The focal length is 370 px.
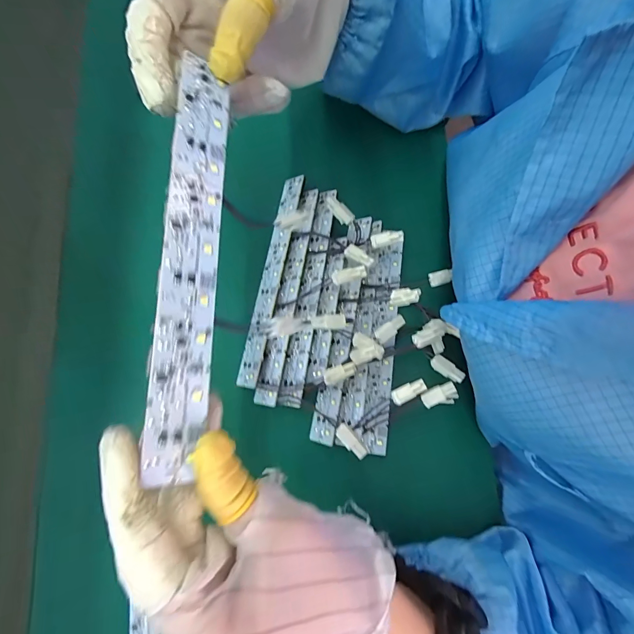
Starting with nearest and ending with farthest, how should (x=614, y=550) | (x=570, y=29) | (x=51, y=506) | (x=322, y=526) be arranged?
1. (x=322, y=526)
2. (x=614, y=550)
3. (x=570, y=29)
4. (x=51, y=506)

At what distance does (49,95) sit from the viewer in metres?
0.322

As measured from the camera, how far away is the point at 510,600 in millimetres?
203

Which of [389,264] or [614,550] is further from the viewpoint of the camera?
[389,264]

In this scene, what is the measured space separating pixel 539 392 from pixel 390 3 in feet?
0.792

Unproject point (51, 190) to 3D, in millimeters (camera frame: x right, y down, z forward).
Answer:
(-277, -132, 391)

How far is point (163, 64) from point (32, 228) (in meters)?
0.345

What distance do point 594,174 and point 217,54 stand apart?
187 millimetres

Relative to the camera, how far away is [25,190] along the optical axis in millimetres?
389

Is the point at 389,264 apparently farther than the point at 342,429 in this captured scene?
Yes

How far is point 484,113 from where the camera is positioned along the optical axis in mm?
360

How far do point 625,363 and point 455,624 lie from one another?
14.7 centimetres

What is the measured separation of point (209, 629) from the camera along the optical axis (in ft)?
0.400

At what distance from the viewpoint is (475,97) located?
0.348 meters

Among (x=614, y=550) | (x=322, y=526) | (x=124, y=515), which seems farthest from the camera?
(x=614, y=550)

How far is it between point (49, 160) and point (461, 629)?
0.488 meters

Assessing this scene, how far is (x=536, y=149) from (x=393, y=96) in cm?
17.8

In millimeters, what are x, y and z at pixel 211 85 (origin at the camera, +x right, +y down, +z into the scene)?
(-51, -112, 182)

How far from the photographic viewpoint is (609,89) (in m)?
0.167

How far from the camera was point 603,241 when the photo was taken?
0.615ft

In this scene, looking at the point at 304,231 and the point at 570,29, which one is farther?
the point at 304,231

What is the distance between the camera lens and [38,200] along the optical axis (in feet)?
1.308

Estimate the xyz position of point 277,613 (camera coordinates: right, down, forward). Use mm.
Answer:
(-14, 106, 133)
